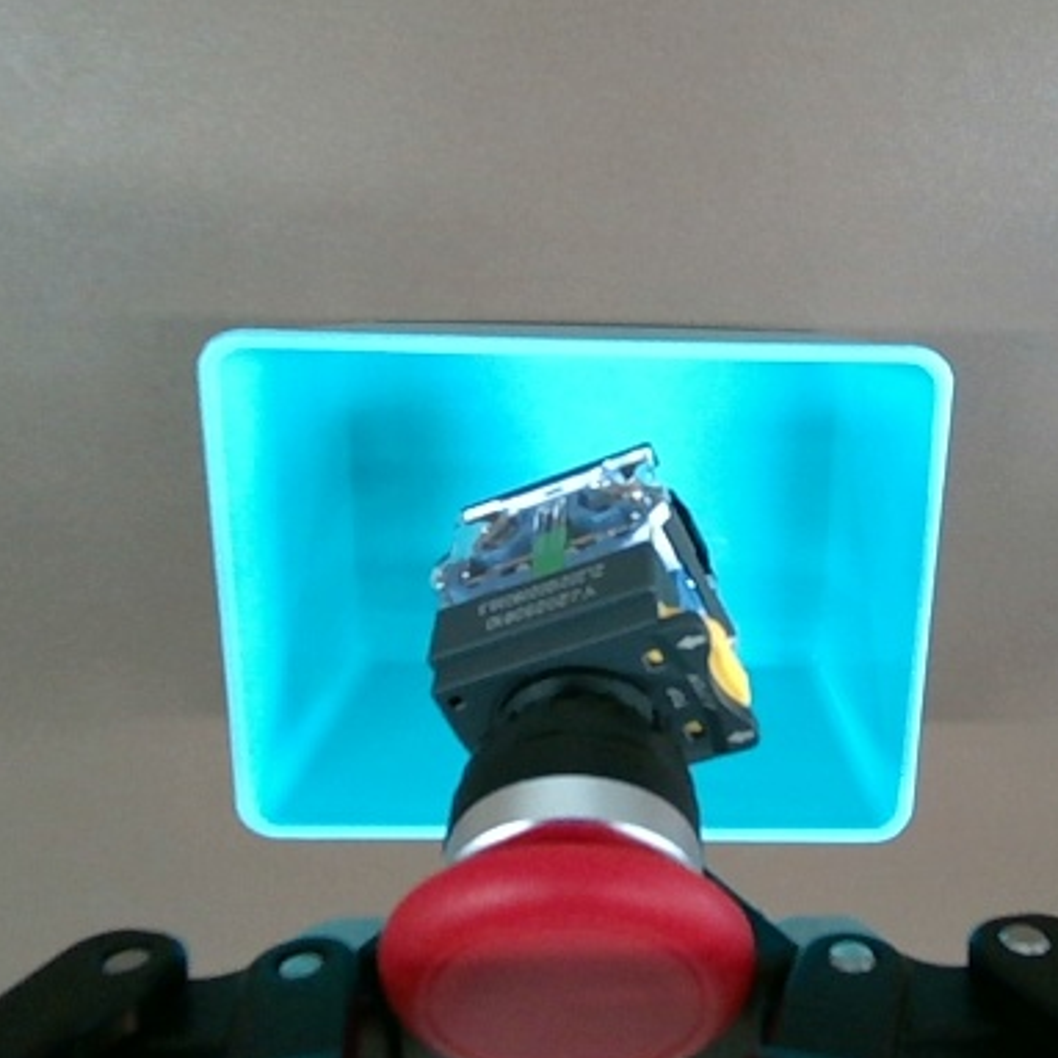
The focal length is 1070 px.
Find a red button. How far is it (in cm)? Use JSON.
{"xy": [570, 957], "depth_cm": 10.0}
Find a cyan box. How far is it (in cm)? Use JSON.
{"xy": [354, 440], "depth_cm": 27.3}
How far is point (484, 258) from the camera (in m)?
0.26
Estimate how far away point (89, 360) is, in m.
0.27
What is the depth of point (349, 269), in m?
0.26
